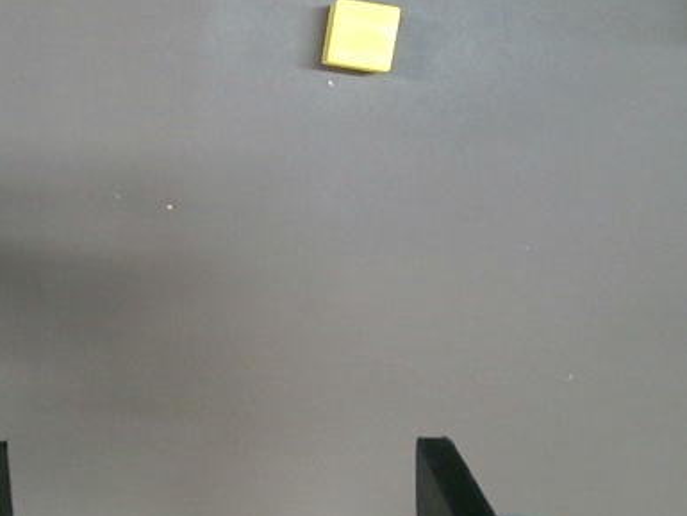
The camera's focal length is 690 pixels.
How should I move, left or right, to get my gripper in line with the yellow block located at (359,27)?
Should be right.
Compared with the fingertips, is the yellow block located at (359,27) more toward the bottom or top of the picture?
The yellow block located at (359,27) is nearer the top of the picture than the fingertips.
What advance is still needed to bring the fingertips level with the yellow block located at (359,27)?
Close to 0.384 meters.
